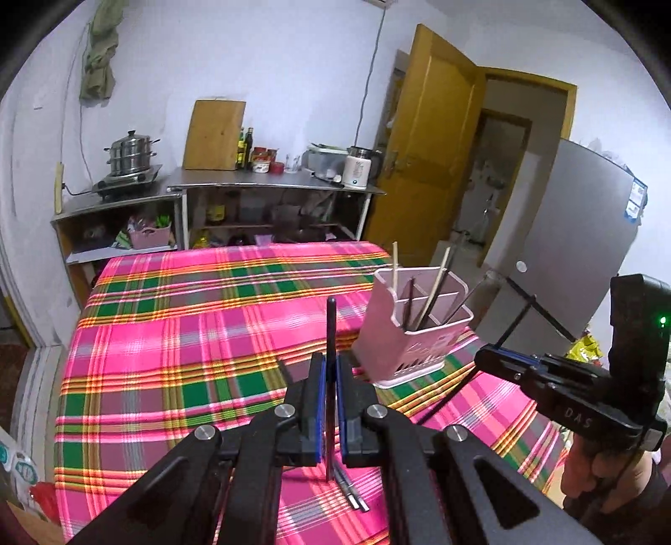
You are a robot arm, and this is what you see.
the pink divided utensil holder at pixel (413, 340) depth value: 30 cm
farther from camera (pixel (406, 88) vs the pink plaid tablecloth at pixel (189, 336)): Pixel (406, 88)
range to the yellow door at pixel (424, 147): 146 cm
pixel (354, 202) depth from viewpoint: 166 cm
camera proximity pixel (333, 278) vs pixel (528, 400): Pixel (528, 400)
